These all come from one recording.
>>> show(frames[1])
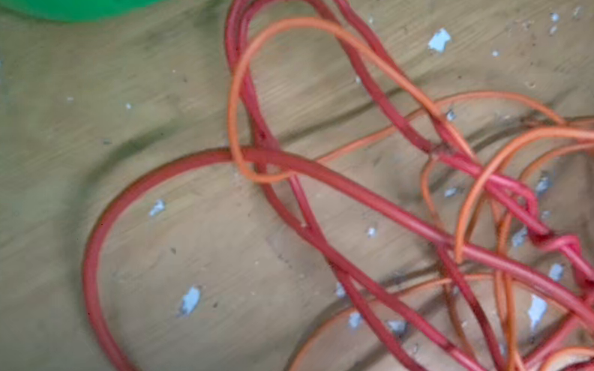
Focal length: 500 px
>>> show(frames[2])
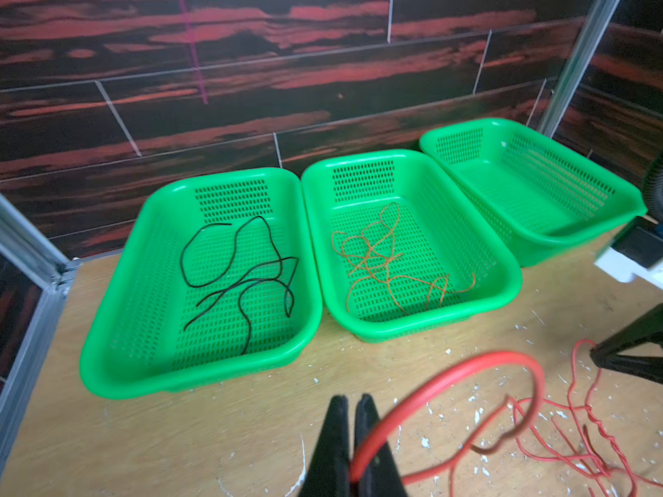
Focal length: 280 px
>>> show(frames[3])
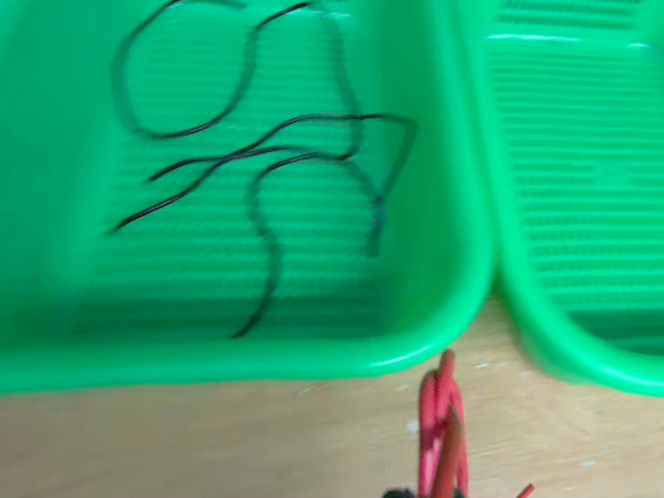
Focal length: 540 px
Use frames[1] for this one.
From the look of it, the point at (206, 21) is 157 mm from the camera.
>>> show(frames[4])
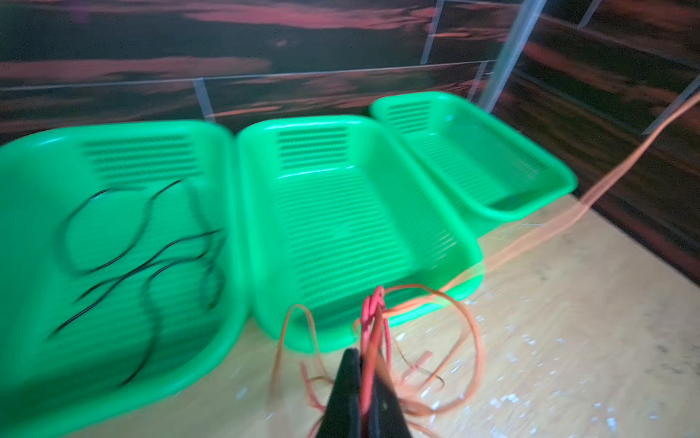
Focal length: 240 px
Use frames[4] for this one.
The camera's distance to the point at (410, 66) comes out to 544 mm.
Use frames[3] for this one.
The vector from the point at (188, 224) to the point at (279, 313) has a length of 85 mm.
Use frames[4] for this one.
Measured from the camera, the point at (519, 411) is 287 mm away.
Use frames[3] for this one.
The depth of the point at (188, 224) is 364 mm.
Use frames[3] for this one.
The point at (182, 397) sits 317 mm from the camera.
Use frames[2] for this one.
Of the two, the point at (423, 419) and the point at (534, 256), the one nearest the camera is the point at (423, 419).
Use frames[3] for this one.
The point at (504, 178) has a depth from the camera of 268 mm.
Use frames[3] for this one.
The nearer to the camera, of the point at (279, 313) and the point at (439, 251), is the point at (439, 251).
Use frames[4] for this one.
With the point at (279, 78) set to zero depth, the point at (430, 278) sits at -71 mm.
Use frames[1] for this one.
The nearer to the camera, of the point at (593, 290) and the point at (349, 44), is the point at (593, 290).
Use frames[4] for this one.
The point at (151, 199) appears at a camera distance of 399 mm.
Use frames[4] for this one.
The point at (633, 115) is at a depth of 497 mm.
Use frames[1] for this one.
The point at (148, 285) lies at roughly 143 mm from the camera.
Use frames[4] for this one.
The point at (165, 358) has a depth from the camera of 267 mm.
